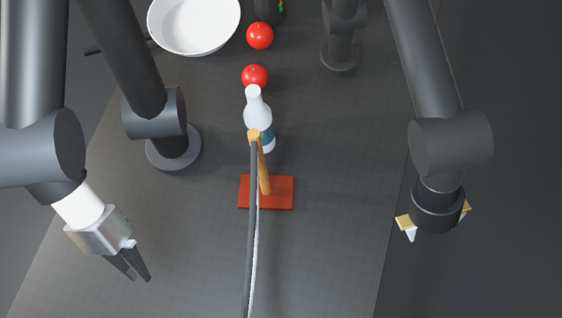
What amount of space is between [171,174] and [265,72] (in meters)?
0.327

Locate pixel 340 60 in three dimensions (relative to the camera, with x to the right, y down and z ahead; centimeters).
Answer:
(14.3, -23.9, 122.6)

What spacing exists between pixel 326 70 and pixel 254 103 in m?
0.317

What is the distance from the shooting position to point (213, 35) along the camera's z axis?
1328 millimetres

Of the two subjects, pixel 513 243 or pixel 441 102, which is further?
pixel 513 243

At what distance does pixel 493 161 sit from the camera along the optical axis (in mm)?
2040

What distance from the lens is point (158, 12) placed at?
134.2cm

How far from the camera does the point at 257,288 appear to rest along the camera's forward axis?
1.065 meters

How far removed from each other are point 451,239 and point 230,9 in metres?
1.195

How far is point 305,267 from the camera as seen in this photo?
3.537 ft

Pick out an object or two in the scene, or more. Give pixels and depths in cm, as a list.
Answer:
- pan (190, 22): 134.8 cm
- bottle (259, 117): 104.6 cm

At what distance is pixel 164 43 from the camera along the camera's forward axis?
1315 mm

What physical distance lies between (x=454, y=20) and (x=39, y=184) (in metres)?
2.103

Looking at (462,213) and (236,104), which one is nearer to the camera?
(462,213)

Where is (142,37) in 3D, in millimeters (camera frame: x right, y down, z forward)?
(-231, -204, 857)

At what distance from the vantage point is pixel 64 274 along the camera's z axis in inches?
43.25

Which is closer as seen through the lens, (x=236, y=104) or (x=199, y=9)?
(x=236, y=104)

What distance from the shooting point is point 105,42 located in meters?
0.813
